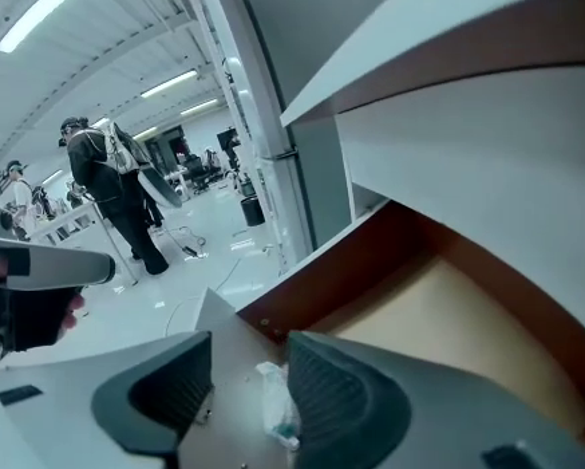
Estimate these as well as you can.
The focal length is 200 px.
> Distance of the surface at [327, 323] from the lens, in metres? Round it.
From the viewpoint of this photo, the surface at [327, 323] is 0.29 metres away.
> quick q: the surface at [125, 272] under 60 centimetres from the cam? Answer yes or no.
No.
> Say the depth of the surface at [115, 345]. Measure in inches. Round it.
The surface at [115, 345] lies at roughly 32 inches from the camera.
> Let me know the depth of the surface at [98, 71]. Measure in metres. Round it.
In camera coordinates, the surface at [98, 71] has a depth of 1.61 metres.
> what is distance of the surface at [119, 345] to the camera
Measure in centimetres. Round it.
From the viewpoint of this photo, the surface at [119, 345] is 82 centimetres away.
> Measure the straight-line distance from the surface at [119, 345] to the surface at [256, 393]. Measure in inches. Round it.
From the surface at [119, 345] to the surface at [256, 393] it is 48 inches.
